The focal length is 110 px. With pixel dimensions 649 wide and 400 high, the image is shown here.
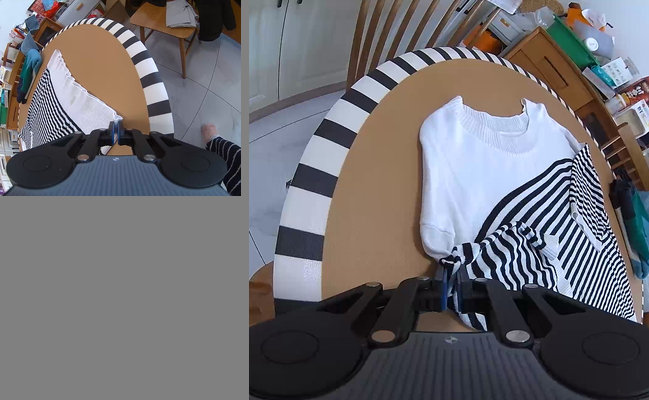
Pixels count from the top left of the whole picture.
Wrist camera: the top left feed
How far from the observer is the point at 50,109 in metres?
0.285

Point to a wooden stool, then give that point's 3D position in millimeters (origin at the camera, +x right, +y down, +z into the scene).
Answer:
(164, 25), at (262, -410, 494)

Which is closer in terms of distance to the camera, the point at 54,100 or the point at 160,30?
the point at 54,100

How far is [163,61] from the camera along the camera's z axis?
91.0 cm

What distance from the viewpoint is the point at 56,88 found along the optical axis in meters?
0.289

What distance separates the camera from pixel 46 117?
293mm

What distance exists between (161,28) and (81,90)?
1.846 ft

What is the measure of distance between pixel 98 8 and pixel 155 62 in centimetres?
87.0

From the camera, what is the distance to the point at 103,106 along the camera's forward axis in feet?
0.628

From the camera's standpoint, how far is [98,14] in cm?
90.5

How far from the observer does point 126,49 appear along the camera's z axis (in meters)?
0.198

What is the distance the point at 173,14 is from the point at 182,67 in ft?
1.272

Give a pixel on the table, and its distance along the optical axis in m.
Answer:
[105, 72], 0.212 m

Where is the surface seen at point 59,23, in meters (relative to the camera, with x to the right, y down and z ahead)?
(-0.542, -0.713, 0.785)

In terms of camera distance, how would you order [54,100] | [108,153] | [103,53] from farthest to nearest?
[54,100]
[103,53]
[108,153]

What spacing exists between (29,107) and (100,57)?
40.1cm

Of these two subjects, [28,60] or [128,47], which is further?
[28,60]

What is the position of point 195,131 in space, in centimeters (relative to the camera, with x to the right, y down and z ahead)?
(59.0, 24.3, 68.1)

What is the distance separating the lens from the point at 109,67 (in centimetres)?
20.9
